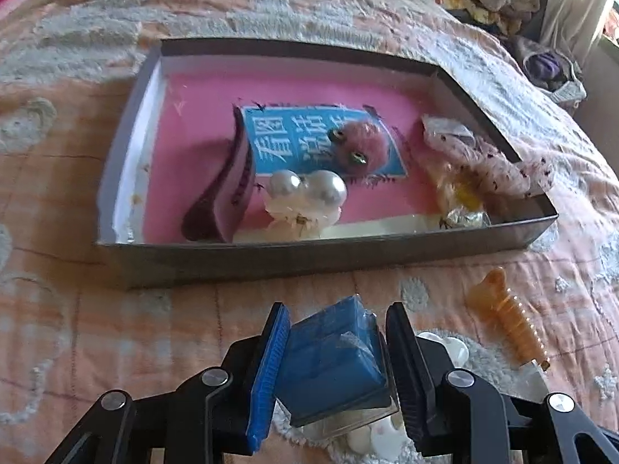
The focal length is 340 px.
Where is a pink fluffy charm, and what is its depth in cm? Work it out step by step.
Location: (362, 142)
Opposite edges: (352, 120), (371, 173)
Size in pixels = √((371 - 352)² + (173 - 120)²) = 56 px
Physical size ≈ 3.9 cm
Depth = focal length × physical size / size in pixels = 340 × 3.9 / 56 = 23.7 cm
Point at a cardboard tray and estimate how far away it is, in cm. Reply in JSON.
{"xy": [146, 265], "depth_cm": 13.9}
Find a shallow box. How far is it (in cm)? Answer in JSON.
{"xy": [176, 124], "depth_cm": 23.3}
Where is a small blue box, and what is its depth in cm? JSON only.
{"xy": [331, 368], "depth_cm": 9.0}
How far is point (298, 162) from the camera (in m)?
0.23
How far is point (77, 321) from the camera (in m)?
0.13
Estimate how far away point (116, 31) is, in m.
0.30
